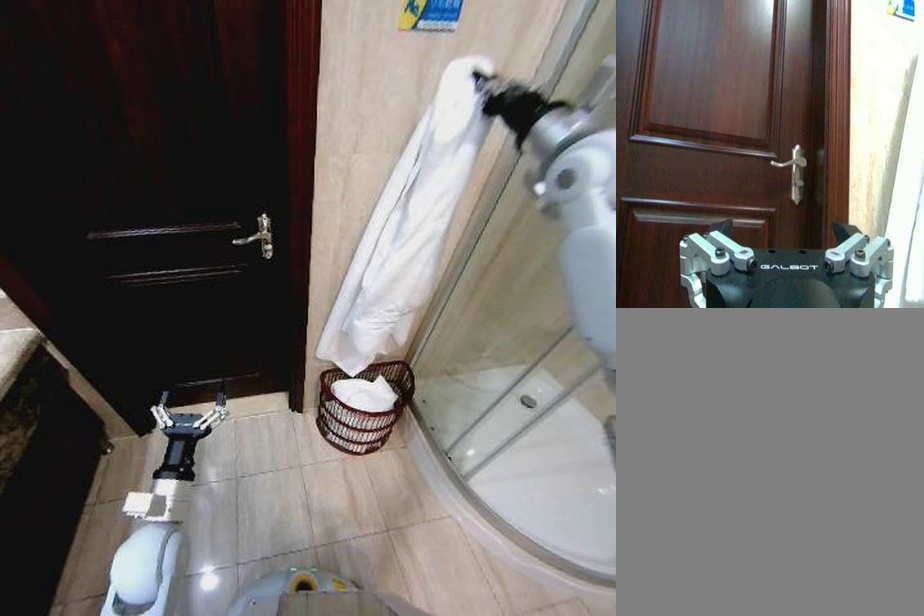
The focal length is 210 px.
Prompt: depth of the spot at pixel (866,73)
Response: 69.3 cm.

Prompt: Tell me the distance from the camera to the spot at pixel (638,14).
Response: 63.4 cm.

Prompt: Depth of the spot at pixel (665,265) from the viewer?
Response: 59.3 cm.

Prompt: Along the viewing direction, how far away is the spot at pixel (689,108)?
Response: 64.6 cm.

Prompt: Depth to the spot at pixel (853,203), please.
Response: 63.5 cm.

Prompt: From where this photo was taken, how far away is the spot at pixel (774,49)?
Response: 72.9 cm.

Prompt: If I'm looking through this camera, how far away is the spot at pixel (874,205)?
Response: 65.1 cm.

